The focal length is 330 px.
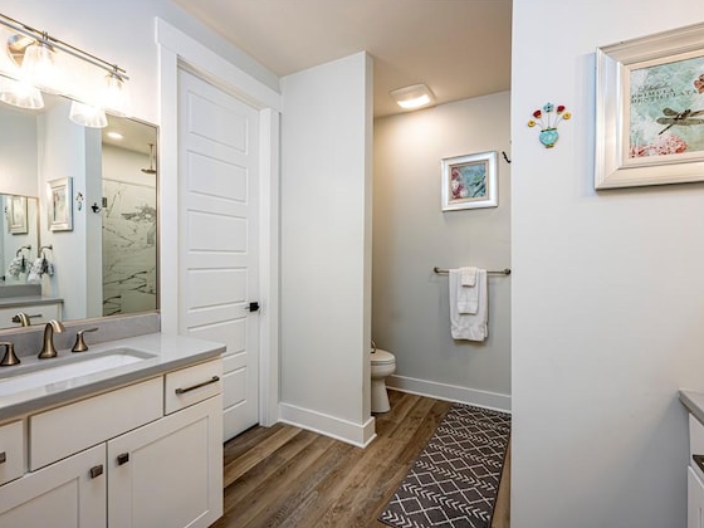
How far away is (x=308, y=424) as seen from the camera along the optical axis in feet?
7.68

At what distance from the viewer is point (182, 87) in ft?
6.29

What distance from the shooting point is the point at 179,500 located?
128 centimetres

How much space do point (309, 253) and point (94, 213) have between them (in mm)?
1190

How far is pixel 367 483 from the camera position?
1759 mm

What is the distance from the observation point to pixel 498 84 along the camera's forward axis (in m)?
2.45

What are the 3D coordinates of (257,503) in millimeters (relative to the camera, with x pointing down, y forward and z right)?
(1165, 1624, -456)

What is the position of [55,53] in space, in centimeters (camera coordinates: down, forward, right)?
(-86, 140, -120)

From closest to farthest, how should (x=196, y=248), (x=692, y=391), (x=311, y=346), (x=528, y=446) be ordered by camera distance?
(x=692, y=391), (x=528, y=446), (x=196, y=248), (x=311, y=346)

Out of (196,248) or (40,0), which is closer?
(40,0)

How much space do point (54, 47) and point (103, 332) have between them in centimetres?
120

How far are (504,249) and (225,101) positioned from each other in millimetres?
2269

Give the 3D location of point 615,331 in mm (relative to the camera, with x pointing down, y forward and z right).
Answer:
(226, 1062, 889)

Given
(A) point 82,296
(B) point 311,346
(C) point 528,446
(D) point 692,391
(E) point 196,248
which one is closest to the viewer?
(D) point 692,391

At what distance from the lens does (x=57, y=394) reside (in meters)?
0.94

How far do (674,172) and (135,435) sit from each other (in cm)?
194

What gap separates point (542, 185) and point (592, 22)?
56 cm

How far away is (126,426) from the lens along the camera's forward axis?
1121 mm

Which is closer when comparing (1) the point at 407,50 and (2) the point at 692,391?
(2) the point at 692,391

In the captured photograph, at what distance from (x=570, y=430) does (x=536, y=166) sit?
3.14ft

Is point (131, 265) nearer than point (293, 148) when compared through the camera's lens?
Yes

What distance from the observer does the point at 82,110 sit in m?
1.49

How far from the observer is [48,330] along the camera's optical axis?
51.6 inches
